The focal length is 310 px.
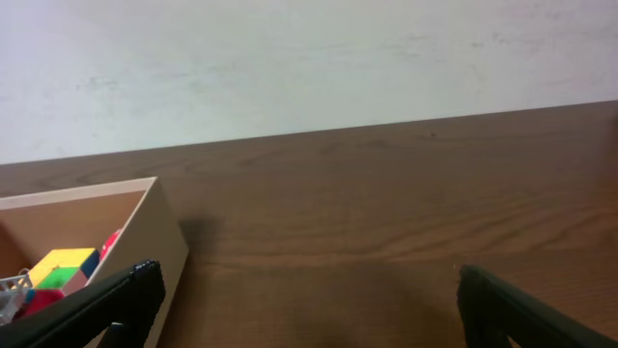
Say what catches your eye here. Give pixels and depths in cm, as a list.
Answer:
- box wall (169, 246): 31.8 cm
- cube (63, 262): 29.3 cm

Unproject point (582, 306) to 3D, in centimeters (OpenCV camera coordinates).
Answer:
(22.5, 10.9, 25.2)

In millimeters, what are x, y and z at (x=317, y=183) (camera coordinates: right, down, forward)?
(16, 15, 458)

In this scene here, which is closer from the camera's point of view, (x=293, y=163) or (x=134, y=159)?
(x=293, y=163)

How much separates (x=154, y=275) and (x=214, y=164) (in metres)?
0.467

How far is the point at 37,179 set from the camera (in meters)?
0.584

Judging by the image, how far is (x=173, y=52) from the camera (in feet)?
1.793

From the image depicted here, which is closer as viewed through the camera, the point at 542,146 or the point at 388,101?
the point at 542,146

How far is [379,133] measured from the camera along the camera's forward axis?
57.5 cm

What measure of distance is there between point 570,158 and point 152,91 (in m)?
0.689

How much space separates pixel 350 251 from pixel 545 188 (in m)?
0.262

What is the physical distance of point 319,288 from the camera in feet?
0.983

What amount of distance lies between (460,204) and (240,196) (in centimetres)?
29.0

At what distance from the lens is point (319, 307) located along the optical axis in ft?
0.925

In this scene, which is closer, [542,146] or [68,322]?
[68,322]

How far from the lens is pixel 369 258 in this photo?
324 mm

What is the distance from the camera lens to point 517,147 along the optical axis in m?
0.476

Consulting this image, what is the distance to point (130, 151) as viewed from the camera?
0.649 metres
